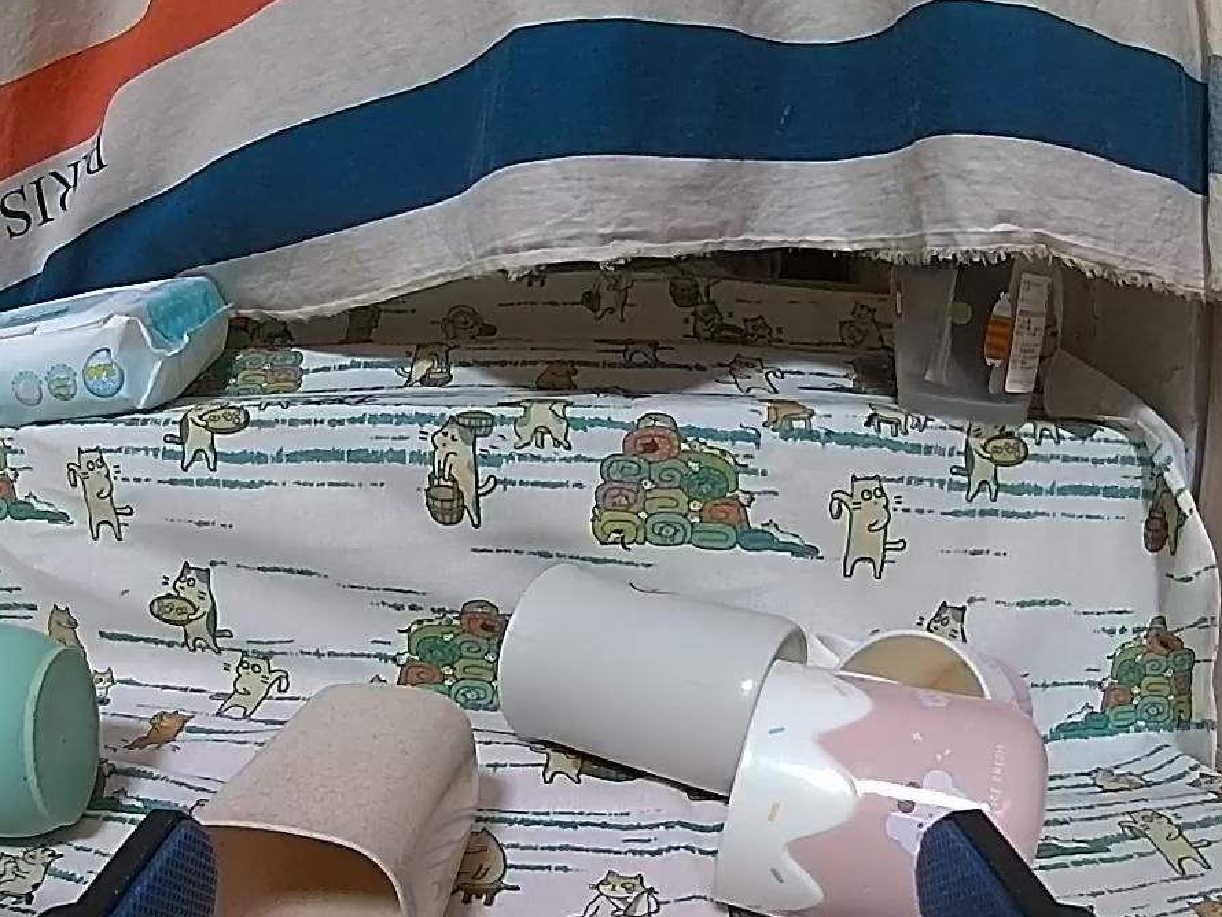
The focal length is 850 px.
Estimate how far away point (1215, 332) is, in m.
0.352
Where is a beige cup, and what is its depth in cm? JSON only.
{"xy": [337, 836], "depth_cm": 20.1}
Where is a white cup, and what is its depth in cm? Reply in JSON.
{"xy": [650, 682], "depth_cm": 32.8}
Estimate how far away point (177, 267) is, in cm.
45.3
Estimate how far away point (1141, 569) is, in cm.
40.2
